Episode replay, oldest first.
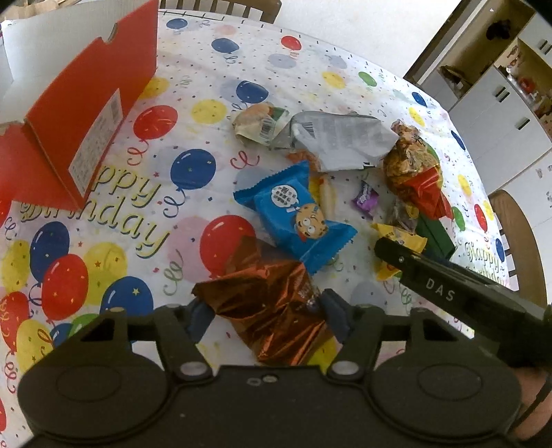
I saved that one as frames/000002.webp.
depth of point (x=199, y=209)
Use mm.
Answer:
Close to 196 millimetres.
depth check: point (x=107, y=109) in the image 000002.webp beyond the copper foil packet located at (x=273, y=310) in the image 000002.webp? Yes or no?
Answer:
Yes
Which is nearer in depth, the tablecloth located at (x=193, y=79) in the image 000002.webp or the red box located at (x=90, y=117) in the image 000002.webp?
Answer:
The closer one is the red box.
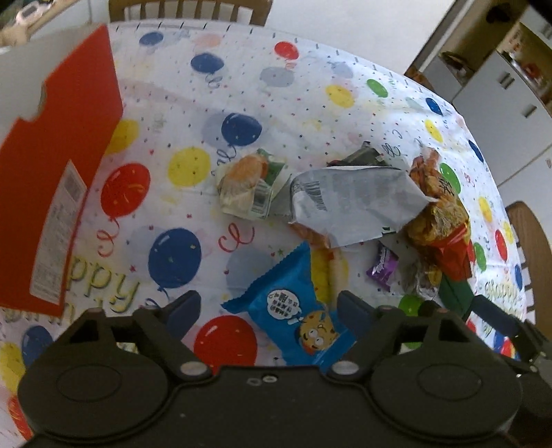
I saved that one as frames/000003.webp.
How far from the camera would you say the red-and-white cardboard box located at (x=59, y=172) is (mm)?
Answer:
It's roughly 125 millimetres from the lens.
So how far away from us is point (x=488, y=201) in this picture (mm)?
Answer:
Point (x=488, y=201) sits about 311 millimetres away.
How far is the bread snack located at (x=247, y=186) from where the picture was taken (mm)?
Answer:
The depth is 173 millimetres.
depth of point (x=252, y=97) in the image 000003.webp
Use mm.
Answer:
I'd say 253 millimetres.
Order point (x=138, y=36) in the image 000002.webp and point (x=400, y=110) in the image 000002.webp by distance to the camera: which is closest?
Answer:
Point (x=138, y=36) in the image 000002.webp is closer to the camera.
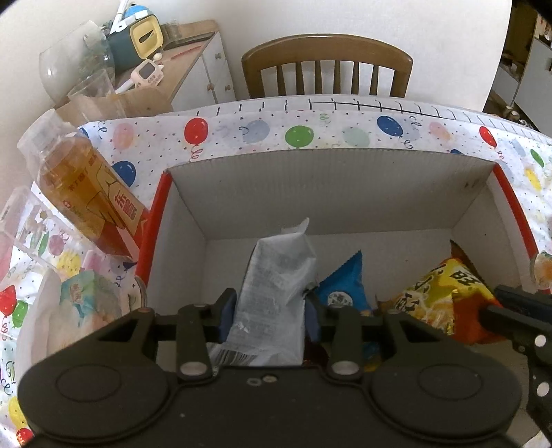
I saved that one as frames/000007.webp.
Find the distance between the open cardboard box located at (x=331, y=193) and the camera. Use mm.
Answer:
200 millimetres.
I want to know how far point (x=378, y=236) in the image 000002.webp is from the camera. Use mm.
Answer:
Around 238 millimetres.
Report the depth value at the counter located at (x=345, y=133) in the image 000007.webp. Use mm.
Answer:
It's 326 millimetres away.
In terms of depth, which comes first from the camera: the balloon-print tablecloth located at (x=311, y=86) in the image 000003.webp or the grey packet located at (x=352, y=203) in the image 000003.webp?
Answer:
the grey packet
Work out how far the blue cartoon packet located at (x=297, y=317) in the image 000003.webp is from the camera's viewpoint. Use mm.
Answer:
About 146 millimetres from the camera.
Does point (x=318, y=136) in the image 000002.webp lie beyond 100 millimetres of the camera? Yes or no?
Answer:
Yes
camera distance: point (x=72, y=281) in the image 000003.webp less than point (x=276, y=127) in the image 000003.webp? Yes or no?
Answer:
Yes
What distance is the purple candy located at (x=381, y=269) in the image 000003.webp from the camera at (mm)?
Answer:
The depth is 202 millimetres.
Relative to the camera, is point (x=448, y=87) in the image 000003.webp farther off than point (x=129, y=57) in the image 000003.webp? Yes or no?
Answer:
Yes
